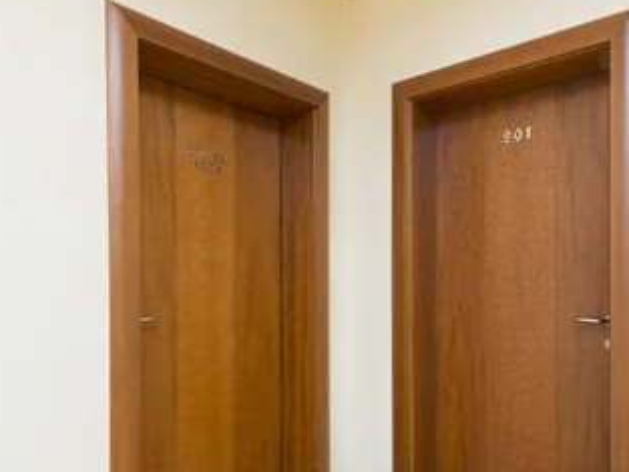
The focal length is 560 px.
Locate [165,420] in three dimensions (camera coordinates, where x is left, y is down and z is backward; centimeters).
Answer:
(62, 77, -226)

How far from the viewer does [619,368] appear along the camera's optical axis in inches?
75.4

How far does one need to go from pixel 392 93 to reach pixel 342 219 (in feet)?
2.11

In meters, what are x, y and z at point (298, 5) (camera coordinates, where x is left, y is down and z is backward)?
(0.08, -1.06, -2.68)

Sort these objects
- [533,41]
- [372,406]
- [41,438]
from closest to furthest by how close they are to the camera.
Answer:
[41,438] < [533,41] < [372,406]

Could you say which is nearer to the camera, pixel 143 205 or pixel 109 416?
pixel 109 416

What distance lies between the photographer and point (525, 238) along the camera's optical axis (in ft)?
7.96

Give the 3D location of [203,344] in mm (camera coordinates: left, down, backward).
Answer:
(490, 485, -2440)

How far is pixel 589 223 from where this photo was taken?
7.36 feet

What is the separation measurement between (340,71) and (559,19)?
1067 mm

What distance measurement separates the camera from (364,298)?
2724 millimetres

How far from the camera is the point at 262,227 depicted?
2738 mm

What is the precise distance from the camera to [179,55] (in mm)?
2157

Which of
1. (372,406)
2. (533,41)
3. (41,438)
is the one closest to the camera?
(41,438)

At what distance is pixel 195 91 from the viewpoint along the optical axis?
8.20 ft

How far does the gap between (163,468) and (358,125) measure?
1.82 metres

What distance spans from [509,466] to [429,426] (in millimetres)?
391

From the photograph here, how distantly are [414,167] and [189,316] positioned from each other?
1217 mm

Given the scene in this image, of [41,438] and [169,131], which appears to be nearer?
[41,438]

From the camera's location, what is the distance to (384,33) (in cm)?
276

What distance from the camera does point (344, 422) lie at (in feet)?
8.92

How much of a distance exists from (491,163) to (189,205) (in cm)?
136

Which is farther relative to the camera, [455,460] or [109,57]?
[455,460]
